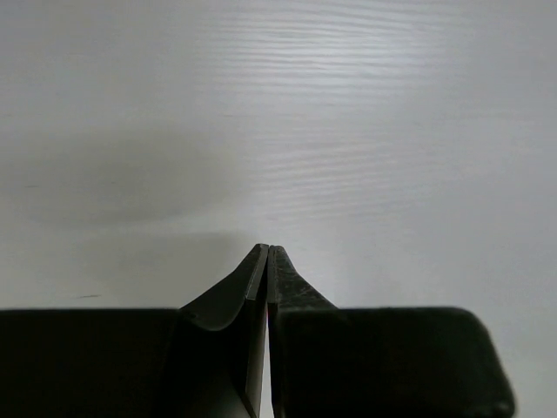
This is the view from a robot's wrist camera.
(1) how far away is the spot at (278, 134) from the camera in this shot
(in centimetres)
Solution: About 17.1 cm.
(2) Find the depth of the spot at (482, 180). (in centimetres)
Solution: About 19.6 cm.
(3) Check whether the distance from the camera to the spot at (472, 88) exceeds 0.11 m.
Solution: Yes.
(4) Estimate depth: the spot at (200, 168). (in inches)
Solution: About 6.7 in.
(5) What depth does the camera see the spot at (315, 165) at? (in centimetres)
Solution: About 17.8 cm.
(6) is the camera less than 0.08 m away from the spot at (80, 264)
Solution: No.
